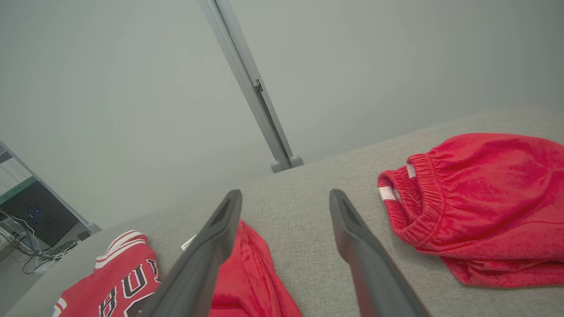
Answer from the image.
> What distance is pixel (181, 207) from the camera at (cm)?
45.8 centimetres
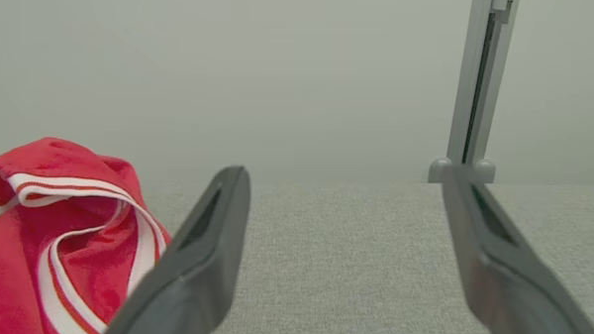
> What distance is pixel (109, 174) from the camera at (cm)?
27.5 centimetres
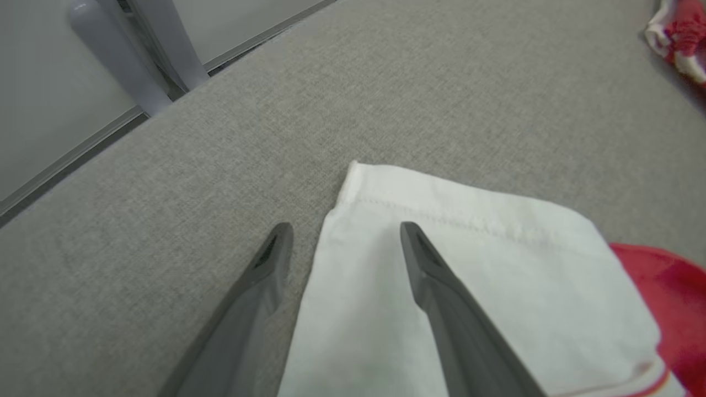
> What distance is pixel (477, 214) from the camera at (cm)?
12.7 centimetres
